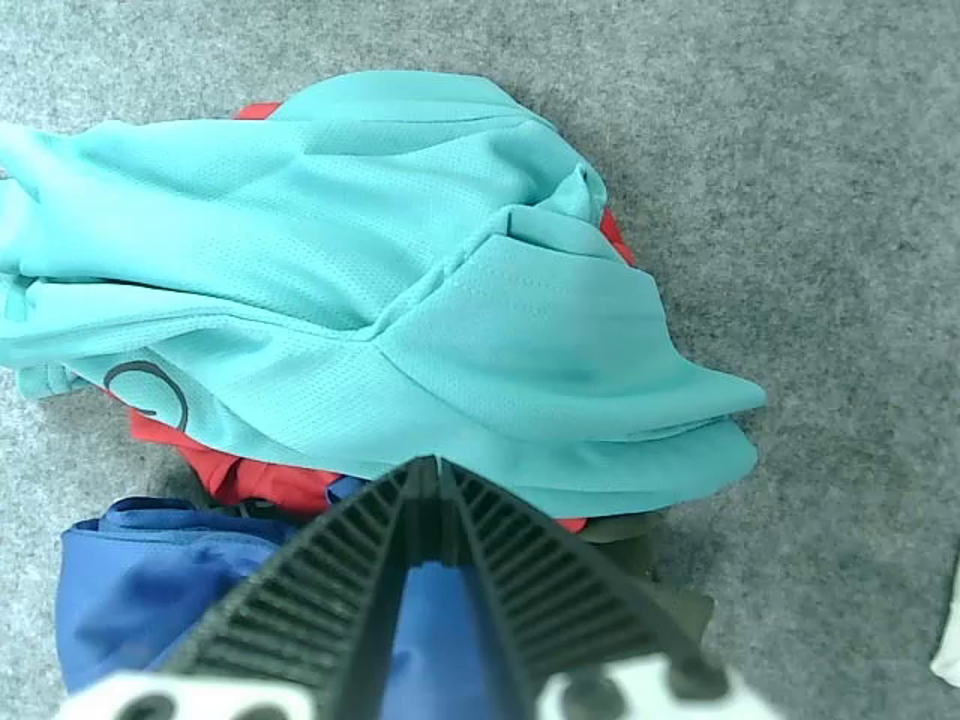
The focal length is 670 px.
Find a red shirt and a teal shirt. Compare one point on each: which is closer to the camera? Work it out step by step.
Red shirt: at (242, 477), depth ~ 24.4 cm
Teal shirt: at (377, 300), depth ~ 17.8 cm
Depths: 17.8 < 24.4
Closer to the camera: teal shirt
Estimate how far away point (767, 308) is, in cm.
26.7
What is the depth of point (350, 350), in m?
0.17
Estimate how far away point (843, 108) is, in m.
0.27
